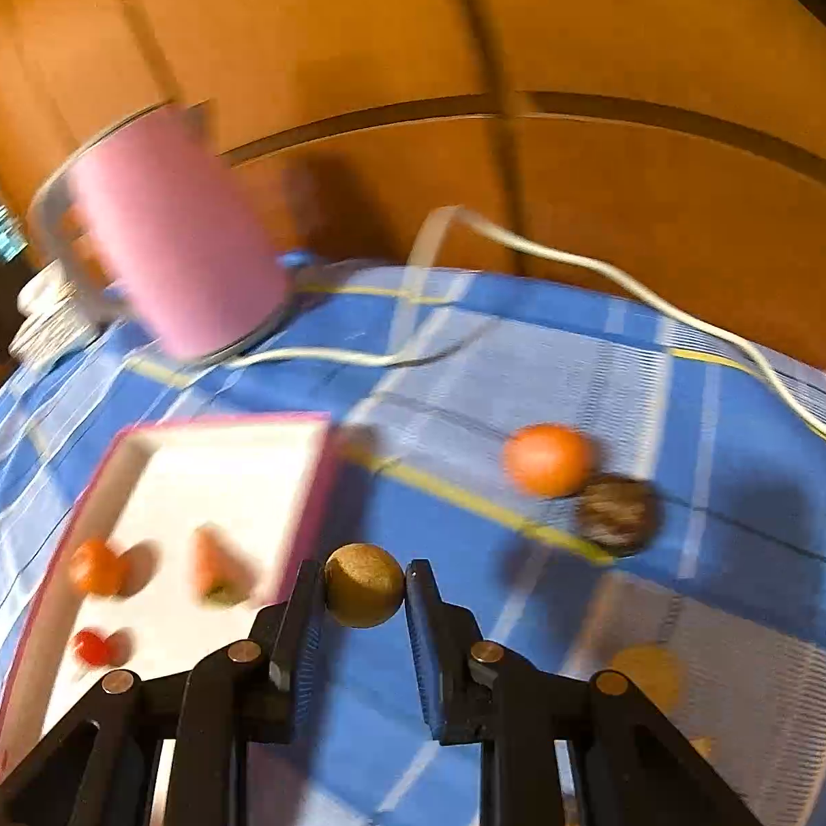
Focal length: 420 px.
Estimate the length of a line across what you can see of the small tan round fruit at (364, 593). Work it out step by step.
Actual size ~ 2.5 cm
Endpoints: (364, 543), (364, 628)
Apparent size = 628 - 543 = 85 px
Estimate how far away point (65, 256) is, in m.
0.29
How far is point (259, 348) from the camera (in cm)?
35.2
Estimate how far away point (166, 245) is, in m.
0.28
